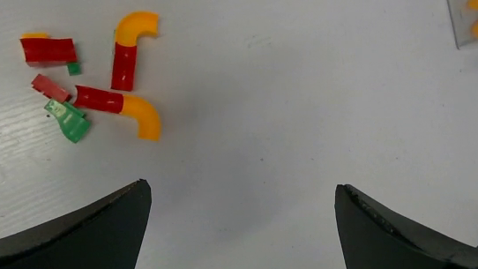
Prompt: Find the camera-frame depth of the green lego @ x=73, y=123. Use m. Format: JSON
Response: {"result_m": 0.254}

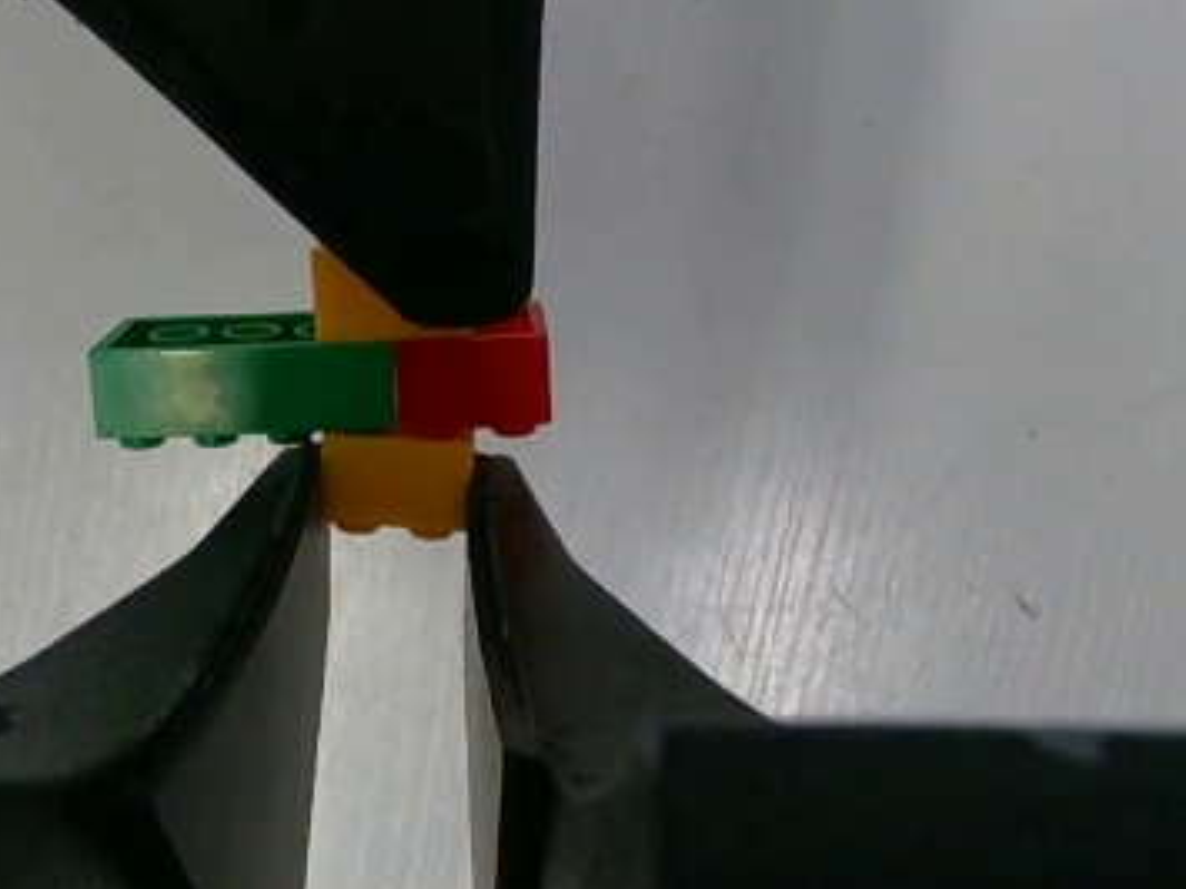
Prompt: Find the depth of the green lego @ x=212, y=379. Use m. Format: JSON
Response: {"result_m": 0.134}

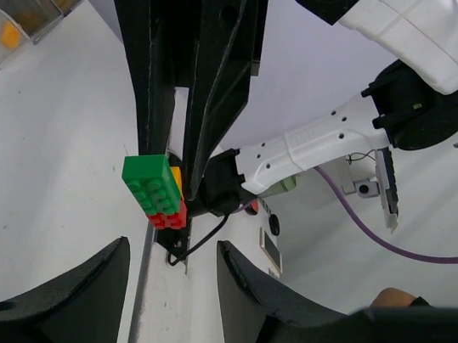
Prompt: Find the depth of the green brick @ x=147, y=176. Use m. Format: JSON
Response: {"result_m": 0.119}

